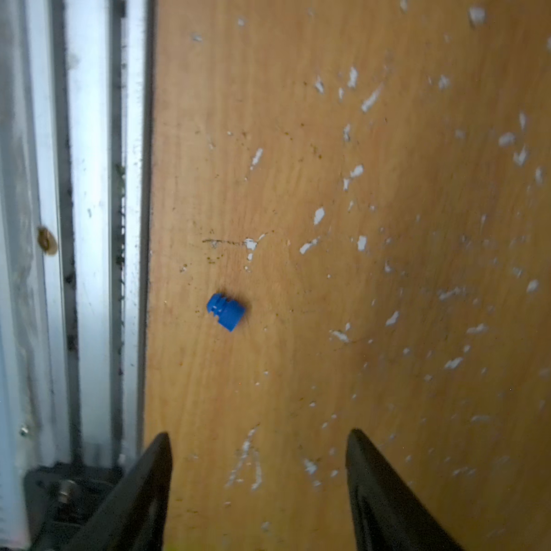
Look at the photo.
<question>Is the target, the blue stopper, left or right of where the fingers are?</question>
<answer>I'd say left.</answer>
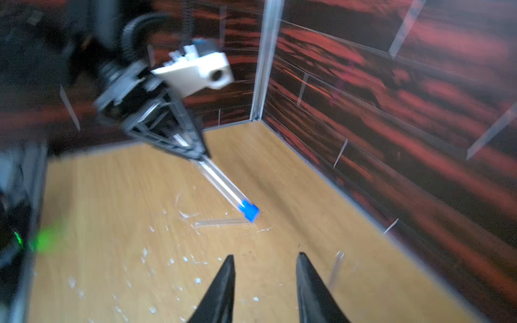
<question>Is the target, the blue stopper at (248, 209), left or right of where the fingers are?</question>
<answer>I'd say left.</answer>
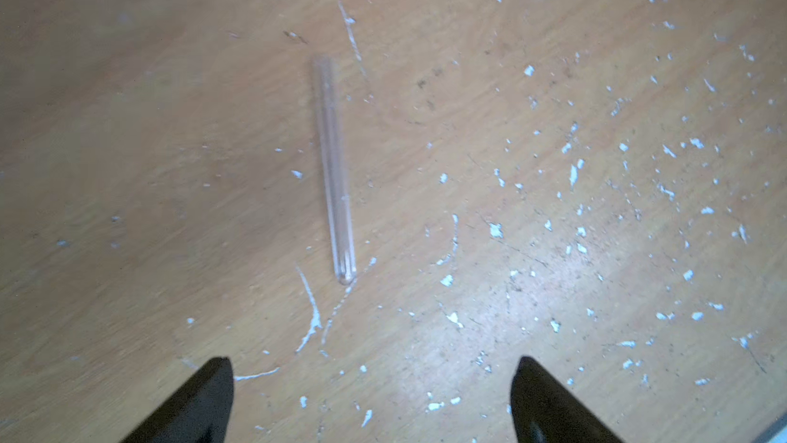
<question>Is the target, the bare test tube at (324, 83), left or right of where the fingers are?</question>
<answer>I'd say left.</answer>
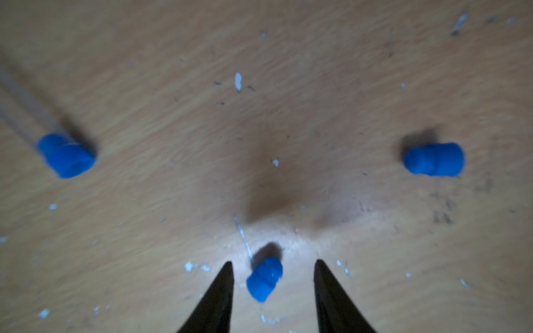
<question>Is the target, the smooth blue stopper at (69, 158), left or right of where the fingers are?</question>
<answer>I'd say left.</answer>
